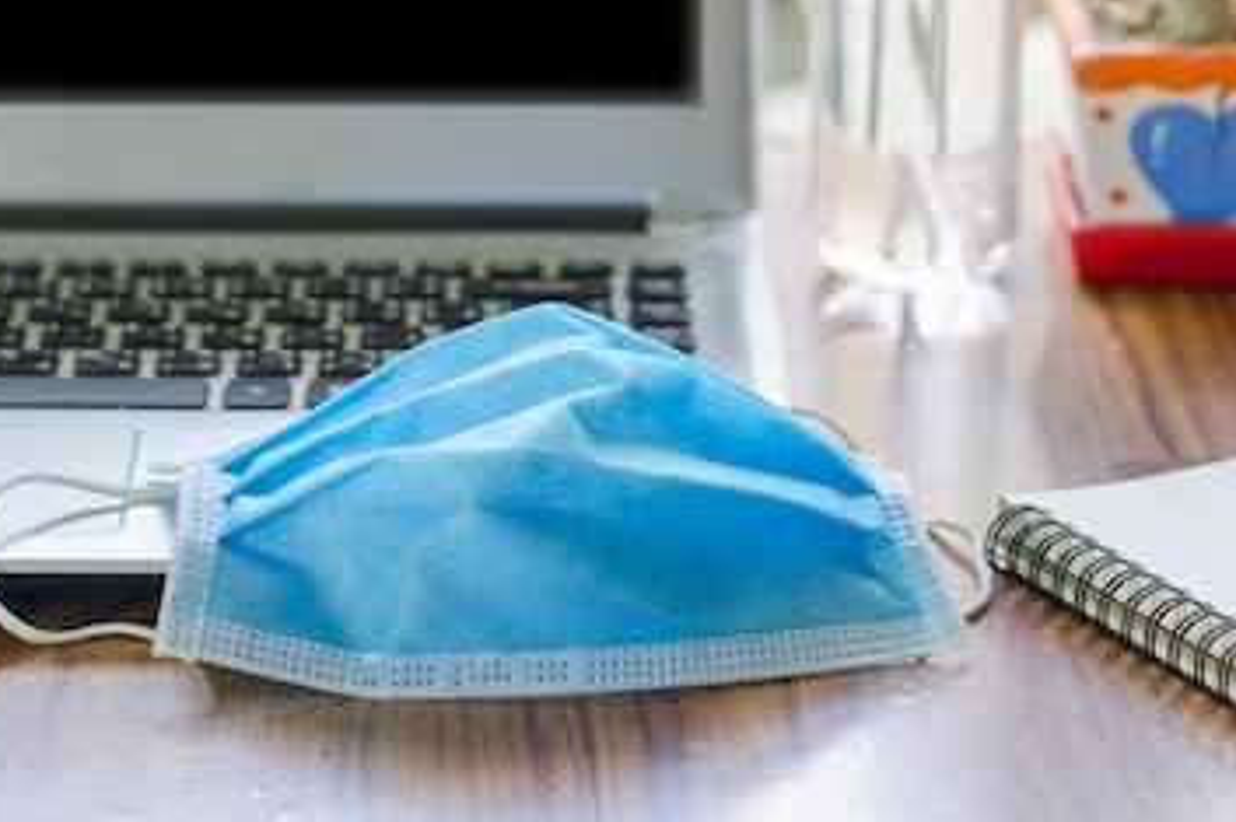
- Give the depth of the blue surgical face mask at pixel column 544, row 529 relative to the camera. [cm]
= 94.2
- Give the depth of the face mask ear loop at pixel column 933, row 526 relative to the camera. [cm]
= 98.9
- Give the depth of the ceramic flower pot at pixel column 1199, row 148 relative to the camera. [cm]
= 110.4
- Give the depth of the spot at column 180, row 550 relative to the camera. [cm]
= 94.9
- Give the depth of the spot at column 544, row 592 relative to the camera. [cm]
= 93.5
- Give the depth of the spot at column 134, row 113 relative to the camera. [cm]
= 110.1
